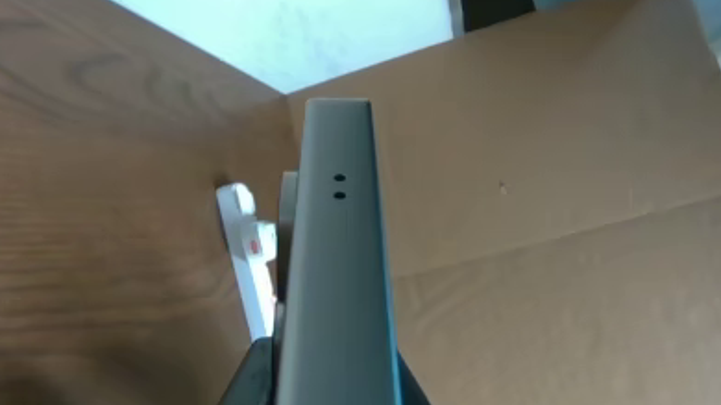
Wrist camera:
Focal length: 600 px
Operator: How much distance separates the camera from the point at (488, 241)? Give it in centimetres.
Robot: ~111.6 cm
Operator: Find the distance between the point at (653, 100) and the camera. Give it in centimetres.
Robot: ~105.7 cm
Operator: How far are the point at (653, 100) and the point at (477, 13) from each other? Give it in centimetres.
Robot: ~34.5 cm
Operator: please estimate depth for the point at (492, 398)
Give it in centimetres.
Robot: ~110.4 cm
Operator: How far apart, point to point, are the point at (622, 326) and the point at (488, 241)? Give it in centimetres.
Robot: ~26.5 cm
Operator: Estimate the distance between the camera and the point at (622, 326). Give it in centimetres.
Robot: ~106.5 cm
